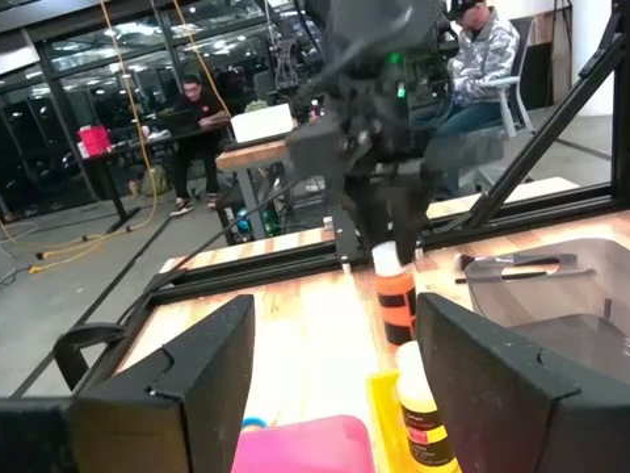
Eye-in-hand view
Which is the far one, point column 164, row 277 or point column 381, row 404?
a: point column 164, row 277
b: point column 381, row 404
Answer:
a
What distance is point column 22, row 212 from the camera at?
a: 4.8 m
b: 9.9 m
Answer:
a
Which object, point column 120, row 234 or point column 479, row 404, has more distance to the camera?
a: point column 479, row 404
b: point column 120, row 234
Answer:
b
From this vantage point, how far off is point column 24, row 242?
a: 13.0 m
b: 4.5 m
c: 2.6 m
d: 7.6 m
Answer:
b
